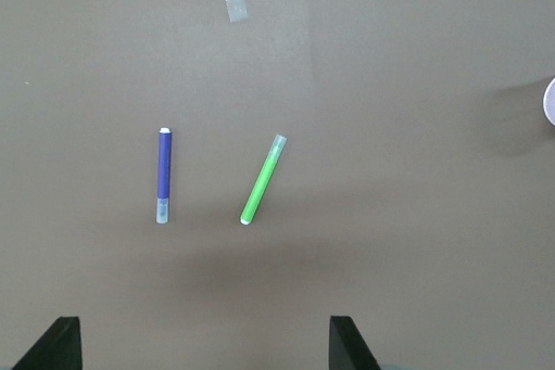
Input: Would a sideways shift to the camera's right take the gripper toward or away from the green pen located at [270, 162]?
Output: toward
Input: Pushing the green pen located at [270, 162] over toward the blue-purple pen located at [165, 135]: left or right, camera view?
Output: left
Input: Which image direction, left or right, takes a centred tool toward the blue-purple pen located at [165, 135]?
Output: left
